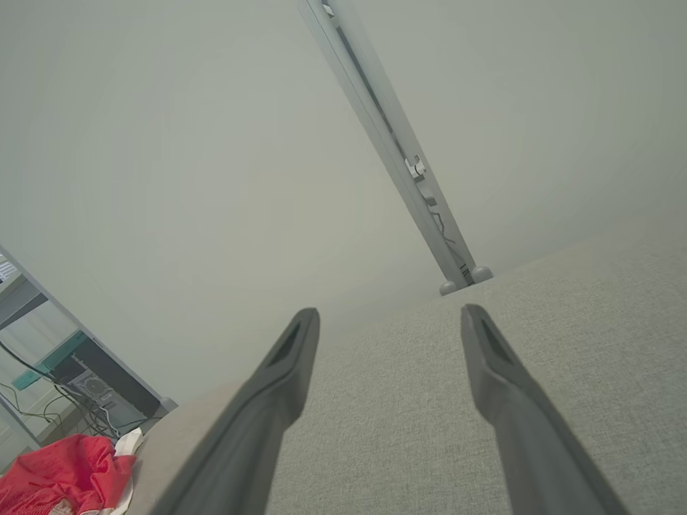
Query: How far is the spot at column 476, row 343 from where the picture was taken? Give it in cm.
Result: 8.7cm
Query: Find the real distance, not the image one, between the spot at column 53, row 408 and the spot at column 470, row 450. Give it in cm.
Result: 268.2cm
Query: Along the viewing direction, how far away is the spot at column 53, row 462? Give it in cm.
Result: 47.2cm
Query: Which is the more faraway one, the spot at column 639, row 66 or the spot at column 40, row 219?
Result: The spot at column 40, row 219
Query: How far away from the viewer does the spot at column 298, row 280 sit? Give it in cm.
Result: 81.5cm
Query: hey which is further back, the spot at column 53, row 408 or the spot at column 470, row 450
Result: The spot at column 53, row 408
Query: What's the straight distance from the spot at column 40, row 219 over to the spot at column 298, row 280? Give it in cm.
Result: 64.0cm
